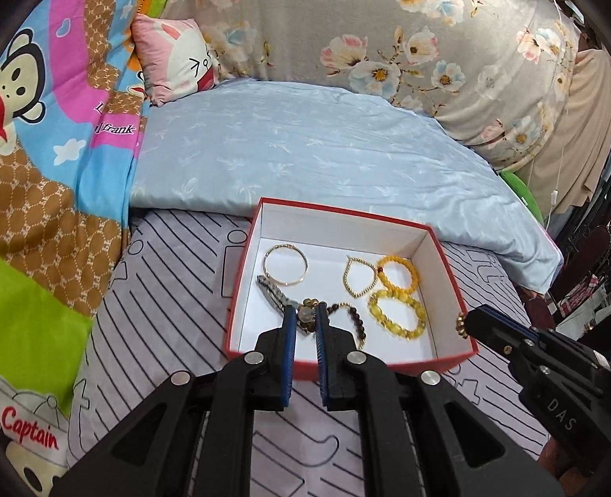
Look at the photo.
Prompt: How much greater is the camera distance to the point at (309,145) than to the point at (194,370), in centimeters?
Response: 27.6

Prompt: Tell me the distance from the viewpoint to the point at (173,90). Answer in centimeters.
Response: 55.3

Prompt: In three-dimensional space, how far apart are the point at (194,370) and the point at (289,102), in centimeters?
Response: 77.9

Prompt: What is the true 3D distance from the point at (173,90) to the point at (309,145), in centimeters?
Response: 51.7

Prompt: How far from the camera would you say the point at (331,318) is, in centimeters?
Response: 25.2

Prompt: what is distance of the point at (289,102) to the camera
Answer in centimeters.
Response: 69.0

